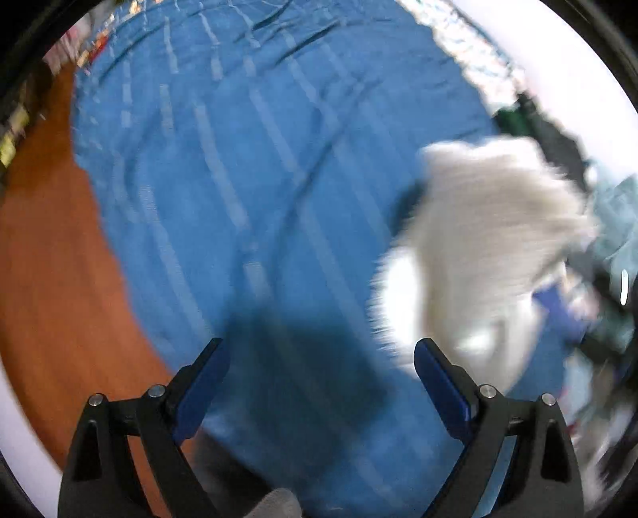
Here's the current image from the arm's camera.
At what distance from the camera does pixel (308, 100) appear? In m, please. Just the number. 0.177
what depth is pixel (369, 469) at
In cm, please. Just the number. 16.2
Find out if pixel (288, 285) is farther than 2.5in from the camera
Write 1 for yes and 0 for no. 1
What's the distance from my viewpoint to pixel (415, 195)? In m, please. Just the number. 0.200
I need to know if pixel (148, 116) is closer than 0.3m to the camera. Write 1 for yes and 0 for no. 1
